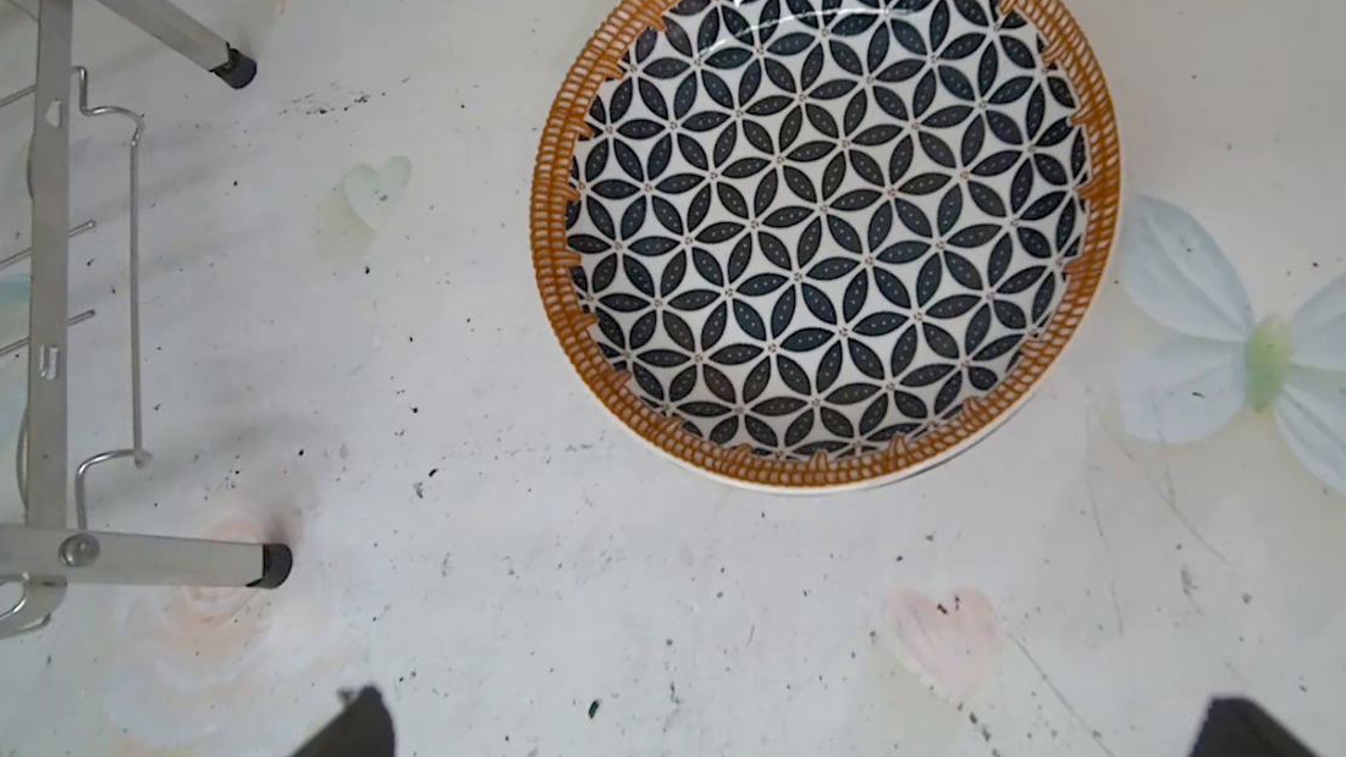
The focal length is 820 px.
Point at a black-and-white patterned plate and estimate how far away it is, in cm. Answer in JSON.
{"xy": [826, 200], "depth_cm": 30.8}
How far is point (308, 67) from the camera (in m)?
0.40
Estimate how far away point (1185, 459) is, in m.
0.27
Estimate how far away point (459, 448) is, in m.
0.32
